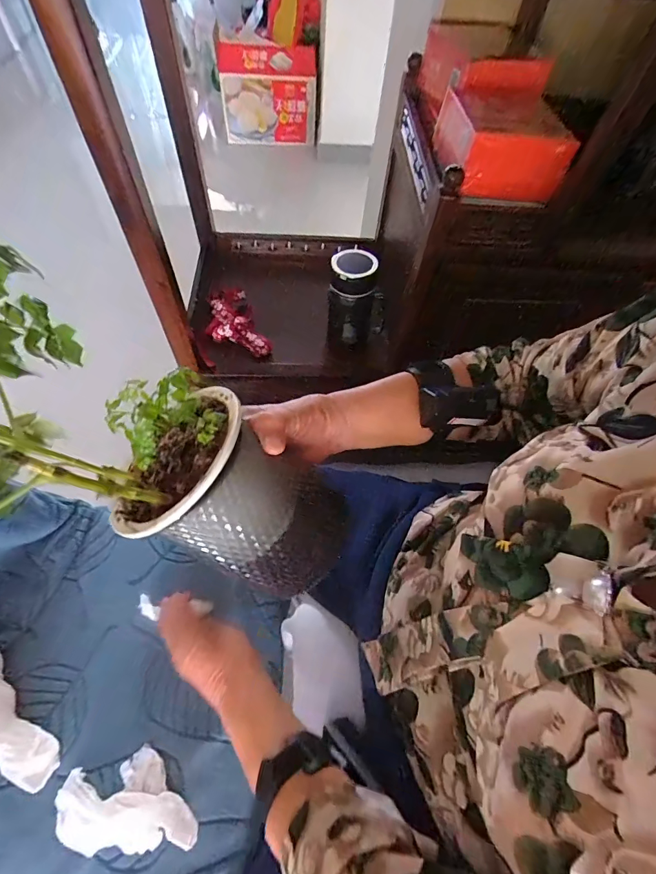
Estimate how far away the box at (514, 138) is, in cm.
49.7
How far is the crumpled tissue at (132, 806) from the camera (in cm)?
38.5
